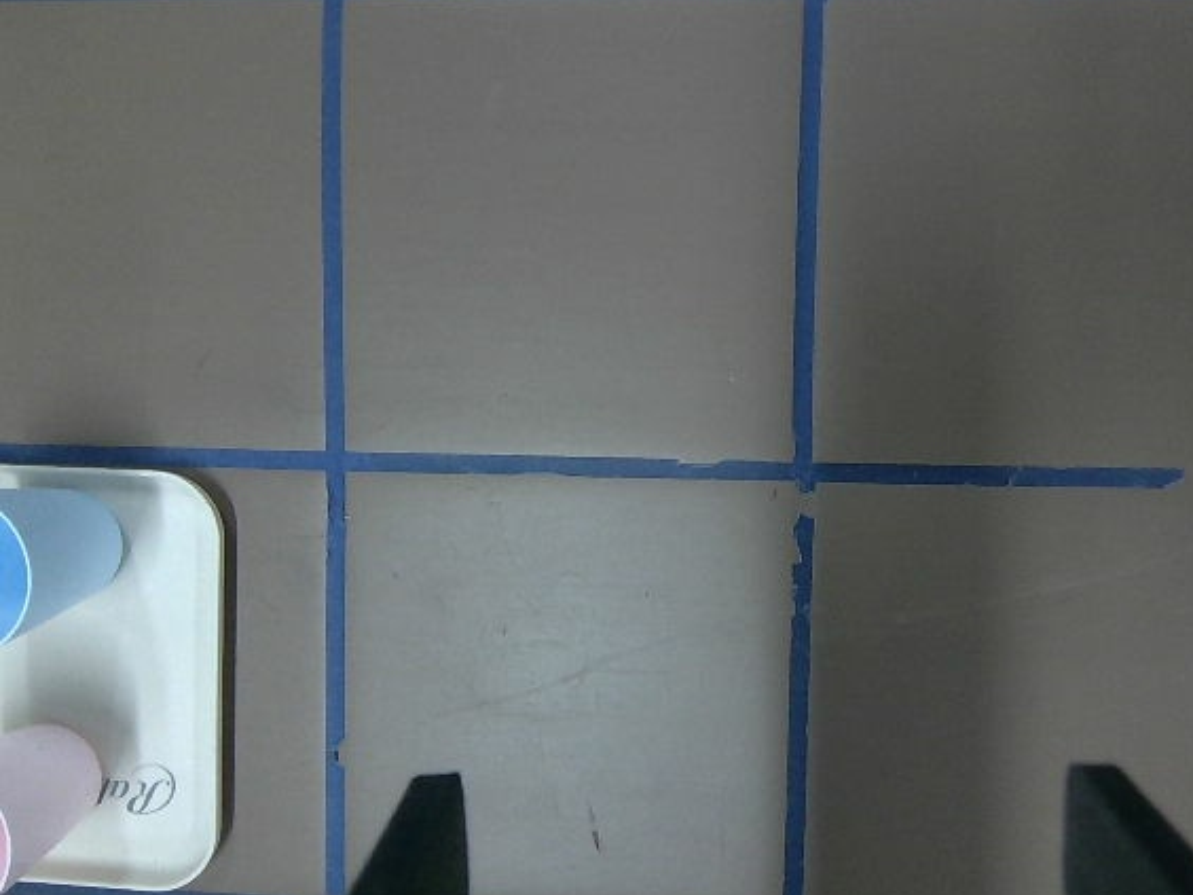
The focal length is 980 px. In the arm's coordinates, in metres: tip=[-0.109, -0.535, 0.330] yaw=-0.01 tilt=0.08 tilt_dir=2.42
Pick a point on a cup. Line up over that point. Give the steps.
Cup: pixel (58, 534)
Spot straight below the gripper: (746, 513)
Gap right in the picture ≈ -0.323 m
Gap up in the picture ≈ -0.002 m
Picture right, in the arm's axes = (cos(yaw), sin(yaw)) = (cos(-0.01), sin(-0.01)) = (1.000, -0.010)
Picture up, in the arm's axes = (-sin(yaw), cos(yaw)) = (0.010, 1.000)
Move = gap right * picture right + gap up * picture up = -0.323 * (1.000, -0.010) + (-0.002) * (0.010, 1.000) = (-0.323, 0.001) m
Goal = tip + move = (-0.109, -0.535) + (-0.323, 0.001) = (-0.432, -0.534) m
Distance to move = sqrt((-0.323)^2 + 0.001^2) = 0.323 m
Lined up already (within 0.02 m)? 0.323 >= 0.02, so no
